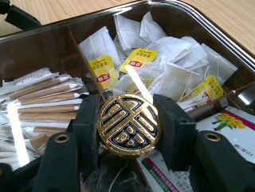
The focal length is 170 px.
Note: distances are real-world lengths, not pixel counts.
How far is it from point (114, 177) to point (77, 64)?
13.1 centimetres

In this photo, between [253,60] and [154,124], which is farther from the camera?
[253,60]

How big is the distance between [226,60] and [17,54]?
0.194 metres

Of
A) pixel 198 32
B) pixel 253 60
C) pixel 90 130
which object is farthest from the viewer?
pixel 198 32

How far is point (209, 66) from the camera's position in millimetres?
166

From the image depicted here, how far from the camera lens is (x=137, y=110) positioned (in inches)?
3.63

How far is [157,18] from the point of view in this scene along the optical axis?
20.3 cm

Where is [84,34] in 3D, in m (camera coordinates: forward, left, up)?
(0.177, 0.045, 0.064)

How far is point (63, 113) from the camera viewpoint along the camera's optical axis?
0.127 meters

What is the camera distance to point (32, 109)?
125 millimetres

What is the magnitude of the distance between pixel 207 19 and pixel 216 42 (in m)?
0.024

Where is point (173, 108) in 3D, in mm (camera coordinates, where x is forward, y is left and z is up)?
(86, -22, -6)

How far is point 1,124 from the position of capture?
0.380 feet

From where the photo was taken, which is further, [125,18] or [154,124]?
[125,18]

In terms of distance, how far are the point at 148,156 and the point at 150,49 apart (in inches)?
3.81

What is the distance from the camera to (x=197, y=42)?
187 mm

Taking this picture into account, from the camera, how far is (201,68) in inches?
6.42

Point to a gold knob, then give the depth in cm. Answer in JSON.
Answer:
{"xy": [128, 124], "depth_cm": 8.8}
